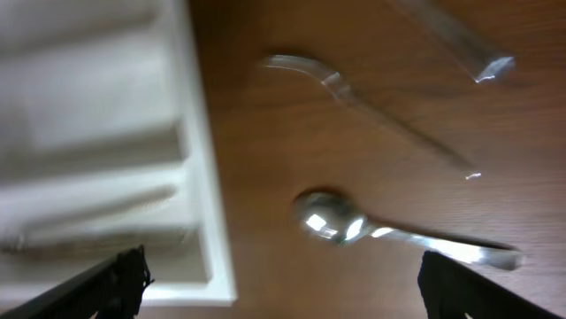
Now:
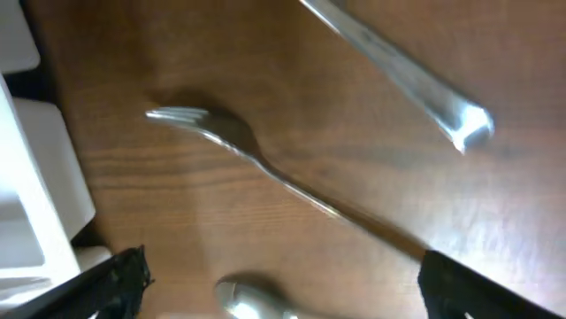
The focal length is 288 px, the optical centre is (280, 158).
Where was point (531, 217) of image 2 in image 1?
[541, 131]
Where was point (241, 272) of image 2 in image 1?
[317, 188]
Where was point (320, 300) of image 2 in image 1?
[380, 209]
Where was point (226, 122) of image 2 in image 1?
[317, 66]
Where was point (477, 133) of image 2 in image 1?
[500, 70]
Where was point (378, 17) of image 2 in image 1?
out of view
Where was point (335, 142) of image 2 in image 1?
[398, 79]
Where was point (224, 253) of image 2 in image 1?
[304, 172]
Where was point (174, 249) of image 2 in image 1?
[263, 171]
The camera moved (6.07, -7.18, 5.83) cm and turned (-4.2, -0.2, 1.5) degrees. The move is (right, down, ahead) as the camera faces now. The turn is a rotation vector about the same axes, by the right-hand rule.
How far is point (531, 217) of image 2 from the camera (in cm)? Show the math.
In image 1: (541, 131)
Lens distortion: small
With the camera's turn undone = (541, 131) rotated by (4.2, 0.2, -1.5) degrees = (545, 102)
Parallax in y = 102 − 217 = -115 px
Pixels from centre = 102 − 158 = -56 px
Depth = (focal length × move down − pixels from centre × move ahead) / parallax = (288 × (-7.18) − (-56) × 5.83) / (-115) = (-2067.84 − (-326.48)) / (-115) = -1741.36 / (-115) = 15.1 cm
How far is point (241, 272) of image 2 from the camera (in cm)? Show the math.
In image 1: (317, 188)
Lens distortion: small
With the camera's turn undone = (317, 188) rotated by (4.2, 0.2, -1.5) degrees = (318, 166)
Parallax in y = 166 − 272 = -106 px
Pixels from centre = 166 − 158 = 8 px
Depth = (focal length × move down − pixels from centre × move ahead) / parallax = (288 × (-7.18) − 8 × 5.83) / (-106) = (-2067.84 − 46.64) / (-106) = -2114.48 / (-106) = 19.9 cm
